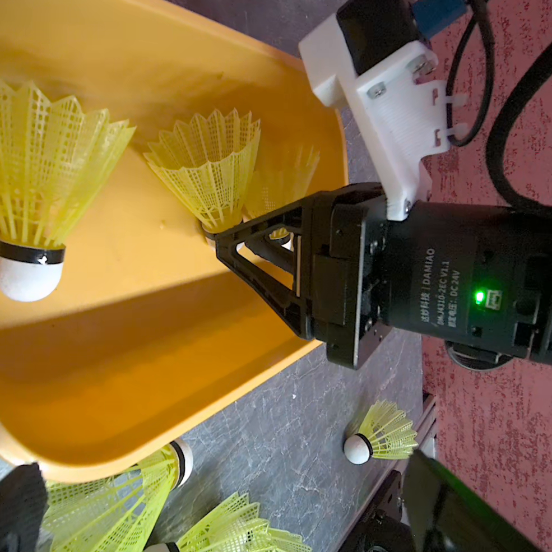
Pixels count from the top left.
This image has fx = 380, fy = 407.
If you push the shuttlecock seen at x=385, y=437 sideways from its left side, as seen from the camera, does it move toward the gripper or away from the gripper? away from the gripper
Should a centred tool travel towards or away from the right side of the frame to grab the shuttlecock? towards
